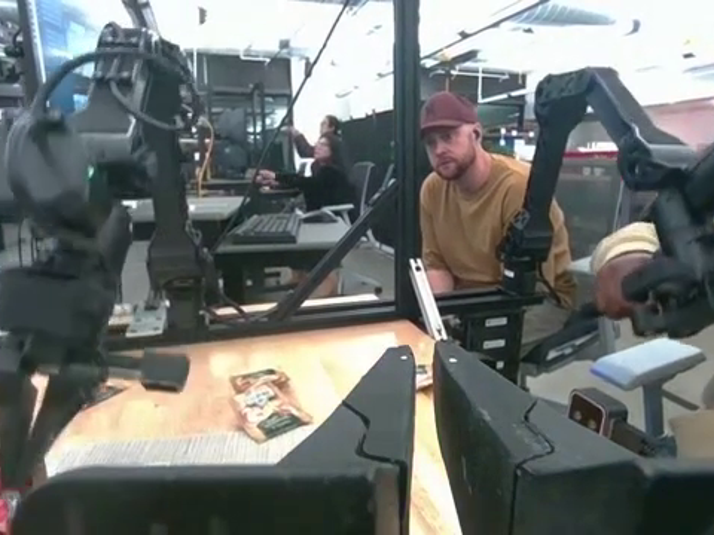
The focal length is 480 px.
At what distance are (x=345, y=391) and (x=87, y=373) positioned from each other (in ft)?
1.009

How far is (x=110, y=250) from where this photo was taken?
366 mm

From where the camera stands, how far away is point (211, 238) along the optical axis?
1214mm

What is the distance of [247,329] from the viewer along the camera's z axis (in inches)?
30.11

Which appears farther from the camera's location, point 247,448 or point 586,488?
point 247,448

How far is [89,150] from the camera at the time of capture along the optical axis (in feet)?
1.150

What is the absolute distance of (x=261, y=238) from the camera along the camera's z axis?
49.02 inches

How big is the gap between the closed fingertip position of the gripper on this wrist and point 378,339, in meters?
0.644

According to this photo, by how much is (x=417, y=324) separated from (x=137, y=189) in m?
0.527

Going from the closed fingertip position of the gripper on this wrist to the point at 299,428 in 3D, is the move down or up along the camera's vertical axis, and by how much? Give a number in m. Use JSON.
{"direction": "down", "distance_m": 0.145}

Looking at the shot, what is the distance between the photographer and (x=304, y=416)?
515 mm

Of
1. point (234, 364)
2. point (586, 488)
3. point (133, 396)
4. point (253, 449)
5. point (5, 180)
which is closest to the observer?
point (586, 488)

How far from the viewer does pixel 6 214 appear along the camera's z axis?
0.965 feet

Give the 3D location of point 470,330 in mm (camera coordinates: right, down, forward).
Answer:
(209, 116, 877)

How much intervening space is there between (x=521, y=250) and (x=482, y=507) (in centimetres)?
86.3

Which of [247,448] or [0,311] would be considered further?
[247,448]

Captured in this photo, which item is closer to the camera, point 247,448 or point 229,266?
point 247,448

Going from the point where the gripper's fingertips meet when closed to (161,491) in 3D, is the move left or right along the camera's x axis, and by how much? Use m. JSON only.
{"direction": "left", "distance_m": 0.028}

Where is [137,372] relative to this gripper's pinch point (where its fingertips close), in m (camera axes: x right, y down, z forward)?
(-0.168, 0.053, 0.232)

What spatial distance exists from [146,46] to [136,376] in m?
0.361

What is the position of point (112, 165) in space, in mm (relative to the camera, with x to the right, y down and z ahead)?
(-190, -79, 381)

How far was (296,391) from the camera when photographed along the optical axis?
580 mm

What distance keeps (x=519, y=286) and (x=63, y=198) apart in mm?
775

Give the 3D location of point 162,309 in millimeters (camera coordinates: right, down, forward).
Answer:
(-312, 68, 784)

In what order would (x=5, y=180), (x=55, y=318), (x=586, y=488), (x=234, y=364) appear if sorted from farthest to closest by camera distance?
1. (x=234, y=364)
2. (x=55, y=318)
3. (x=5, y=180)
4. (x=586, y=488)

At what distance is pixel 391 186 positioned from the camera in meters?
0.803

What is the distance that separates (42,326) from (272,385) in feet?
0.963
